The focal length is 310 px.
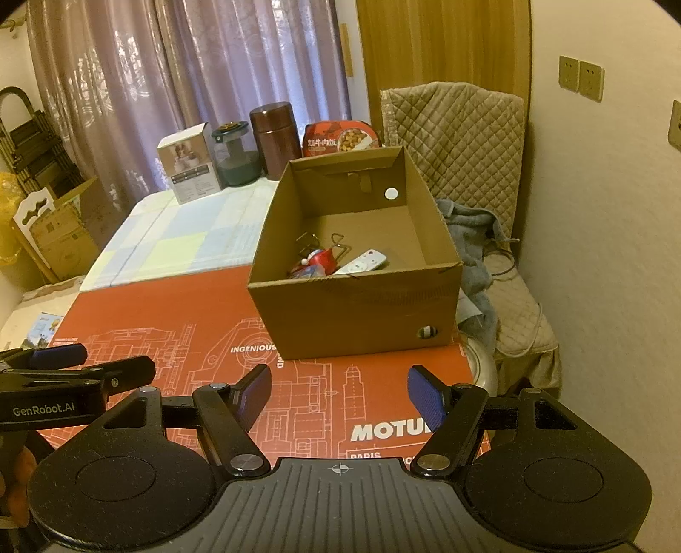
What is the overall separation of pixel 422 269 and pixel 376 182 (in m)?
0.333

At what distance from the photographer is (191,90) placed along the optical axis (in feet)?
4.144

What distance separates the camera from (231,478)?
0.176 ft

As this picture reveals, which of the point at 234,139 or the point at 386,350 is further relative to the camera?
the point at 234,139

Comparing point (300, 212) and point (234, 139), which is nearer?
point (300, 212)

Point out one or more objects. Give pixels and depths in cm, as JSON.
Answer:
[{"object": "white remote", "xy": [362, 263], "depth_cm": 47.0}, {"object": "quilted chair", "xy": [477, 140], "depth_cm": 74.4}, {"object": "grey cloth", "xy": [473, 238], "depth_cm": 87.1}]

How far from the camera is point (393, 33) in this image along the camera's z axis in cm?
59.6

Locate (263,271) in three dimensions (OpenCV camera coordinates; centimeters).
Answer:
(-8.7, -2.7, 35.9)

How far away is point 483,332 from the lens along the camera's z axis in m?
0.680

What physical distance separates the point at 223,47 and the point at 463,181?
4.429 feet

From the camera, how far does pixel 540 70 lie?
1.951 ft

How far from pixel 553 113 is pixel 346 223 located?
675 mm

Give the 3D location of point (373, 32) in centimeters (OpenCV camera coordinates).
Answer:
(8.6, -65.4, 59.6)

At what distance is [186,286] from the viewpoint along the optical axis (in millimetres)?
534

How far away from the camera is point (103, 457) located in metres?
0.047

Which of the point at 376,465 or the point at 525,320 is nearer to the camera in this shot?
the point at 376,465

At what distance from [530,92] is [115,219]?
5.936 feet

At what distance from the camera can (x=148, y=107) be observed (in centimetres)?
130.1
